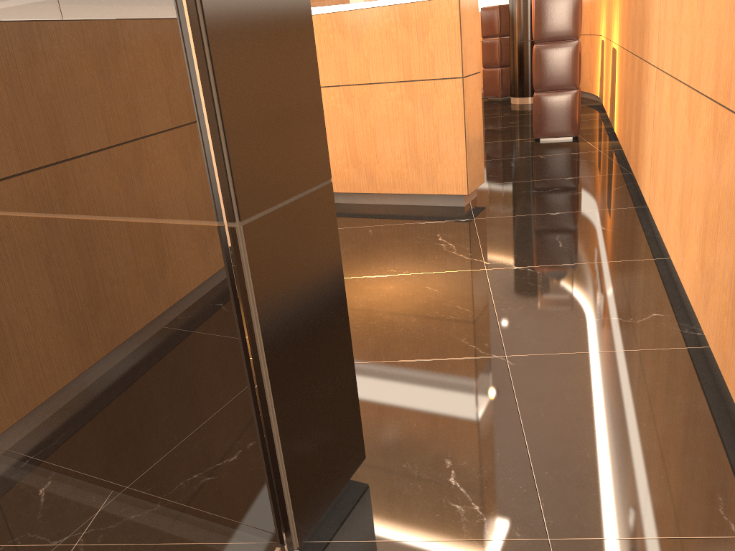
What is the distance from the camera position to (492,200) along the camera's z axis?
4854 mm

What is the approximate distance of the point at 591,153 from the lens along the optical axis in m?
6.10

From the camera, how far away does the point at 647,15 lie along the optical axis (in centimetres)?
407

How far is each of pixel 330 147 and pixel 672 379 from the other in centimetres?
337

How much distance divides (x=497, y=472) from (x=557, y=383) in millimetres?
566

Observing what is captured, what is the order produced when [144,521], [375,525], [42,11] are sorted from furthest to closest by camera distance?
[375,525], [144,521], [42,11]

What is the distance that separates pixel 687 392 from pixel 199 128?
1.88 meters

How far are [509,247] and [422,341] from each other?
1285 mm

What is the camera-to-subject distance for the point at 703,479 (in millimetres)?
1815

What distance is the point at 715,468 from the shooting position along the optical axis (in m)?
1.85

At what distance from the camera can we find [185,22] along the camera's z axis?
1192 millimetres

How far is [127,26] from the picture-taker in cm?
103

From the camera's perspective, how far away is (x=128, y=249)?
1038 millimetres

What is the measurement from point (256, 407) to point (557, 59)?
6076 mm

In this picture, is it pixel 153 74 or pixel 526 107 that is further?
pixel 526 107

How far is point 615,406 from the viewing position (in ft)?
7.19

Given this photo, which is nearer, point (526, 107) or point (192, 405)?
point (192, 405)

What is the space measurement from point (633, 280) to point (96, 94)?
283cm

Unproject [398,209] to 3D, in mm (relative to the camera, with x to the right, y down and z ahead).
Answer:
(234, -503, 4879)

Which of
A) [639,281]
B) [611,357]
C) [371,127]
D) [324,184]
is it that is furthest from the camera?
[371,127]

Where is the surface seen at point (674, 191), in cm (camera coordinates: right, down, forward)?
(147, -40, 304)

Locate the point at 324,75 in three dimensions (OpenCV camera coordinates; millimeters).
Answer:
(-325, -1520, 4839)

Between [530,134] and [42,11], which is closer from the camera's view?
[42,11]
